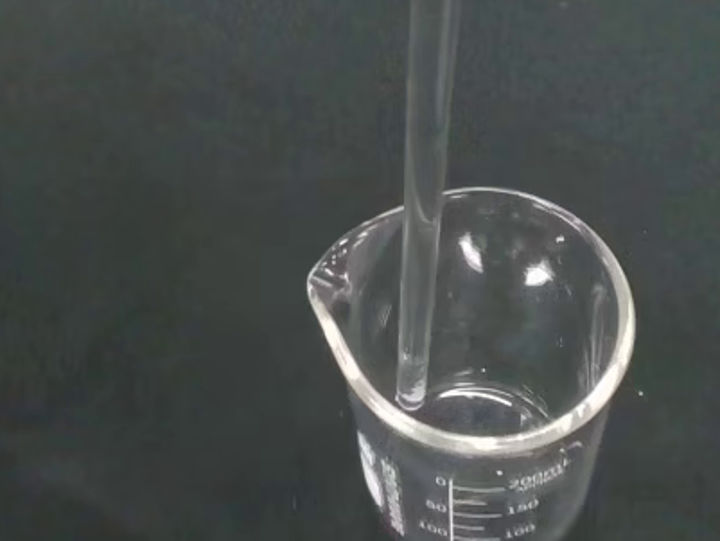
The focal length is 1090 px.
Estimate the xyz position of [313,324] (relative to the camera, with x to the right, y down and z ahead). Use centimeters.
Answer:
(-1.5, 1.8, 36.1)

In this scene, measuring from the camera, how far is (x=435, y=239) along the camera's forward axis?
0.27m

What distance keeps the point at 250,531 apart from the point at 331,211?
11.7cm

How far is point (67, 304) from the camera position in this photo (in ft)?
1.22

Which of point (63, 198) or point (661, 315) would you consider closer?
point (661, 315)

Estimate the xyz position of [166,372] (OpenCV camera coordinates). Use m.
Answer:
(-0.063, 0.033, 0.355)

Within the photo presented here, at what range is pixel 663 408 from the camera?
336 millimetres

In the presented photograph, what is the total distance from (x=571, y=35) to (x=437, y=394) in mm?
165

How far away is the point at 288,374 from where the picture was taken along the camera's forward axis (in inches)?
13.83

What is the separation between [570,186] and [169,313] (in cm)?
14.5

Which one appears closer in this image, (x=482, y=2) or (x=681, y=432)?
(x=681, y=432)

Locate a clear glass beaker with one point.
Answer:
(474, 390)

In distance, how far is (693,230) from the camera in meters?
0.37

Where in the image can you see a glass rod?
(430, 139)

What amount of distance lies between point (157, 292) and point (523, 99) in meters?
0.15

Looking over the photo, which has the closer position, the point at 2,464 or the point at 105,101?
the point at 2,464

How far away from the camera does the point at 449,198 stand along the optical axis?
264 mm

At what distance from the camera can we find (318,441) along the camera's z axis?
0.34 m

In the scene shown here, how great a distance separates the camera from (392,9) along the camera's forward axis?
0.44m
